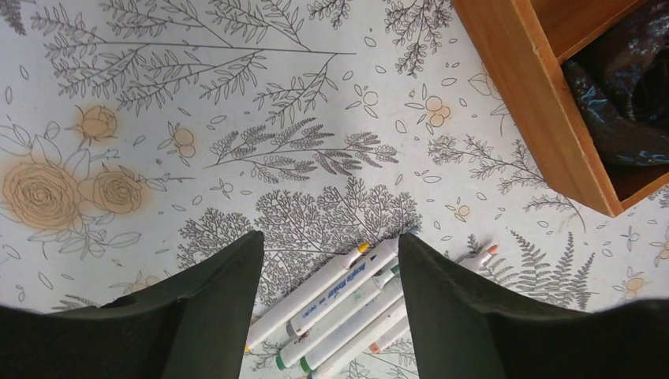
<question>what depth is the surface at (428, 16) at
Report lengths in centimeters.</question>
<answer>About 17.8 cm.</answer>
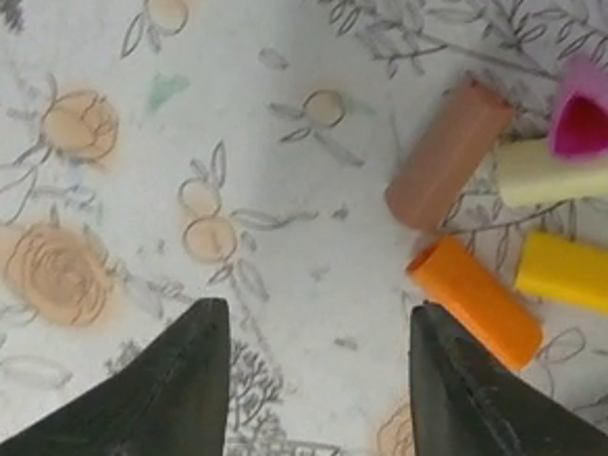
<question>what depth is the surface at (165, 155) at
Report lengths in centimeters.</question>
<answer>About 20.2 cm.</answer>
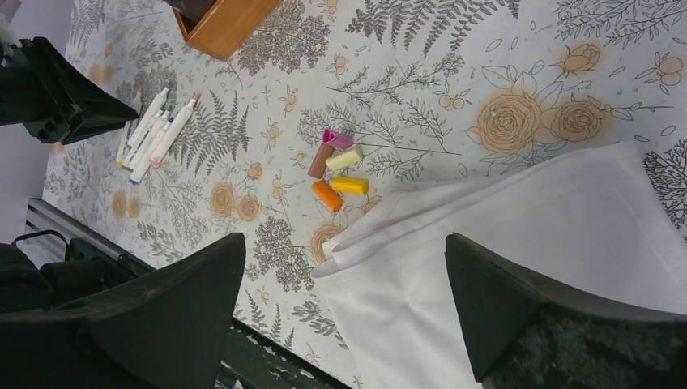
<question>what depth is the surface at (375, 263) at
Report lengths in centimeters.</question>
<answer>About 25.5 cm.</answer>
